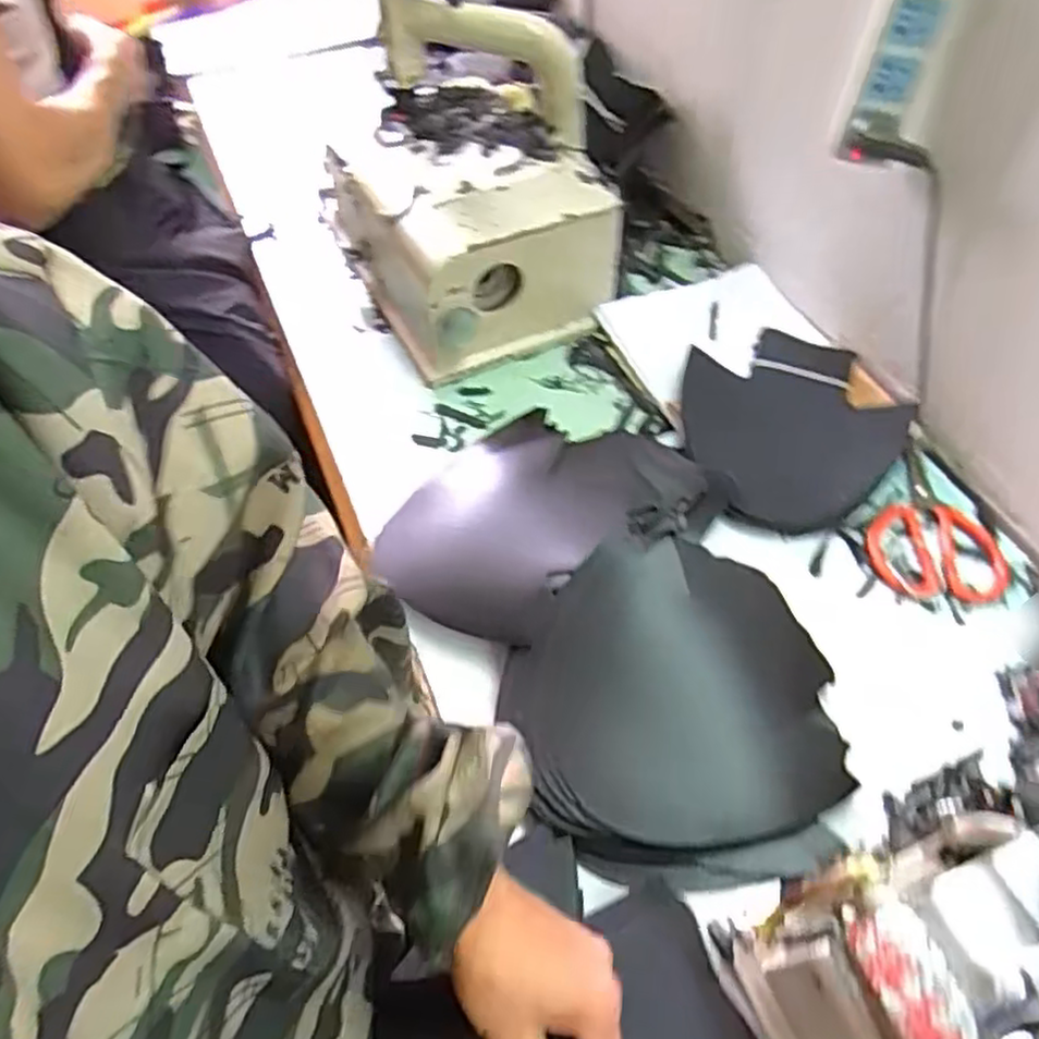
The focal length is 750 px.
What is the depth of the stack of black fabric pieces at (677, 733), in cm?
56.7
